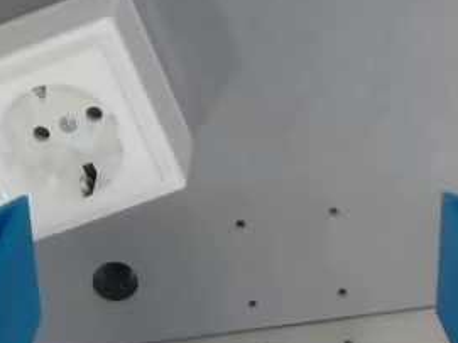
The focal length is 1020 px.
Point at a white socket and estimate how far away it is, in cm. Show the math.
Pixel: (56, 100)
Endpoints: (25, 15), (102, 215)
Size in the image = sqrt((102 - 25)^2 + (215 - 15)^2) = 214 px
Real size ≈ 7.4 cm
Depth = focal length * real size / size in the image = 1020 * 7.4 / 214 = 35.3 cm
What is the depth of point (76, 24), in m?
0.319
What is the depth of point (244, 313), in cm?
41.1
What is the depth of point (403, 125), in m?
0.376
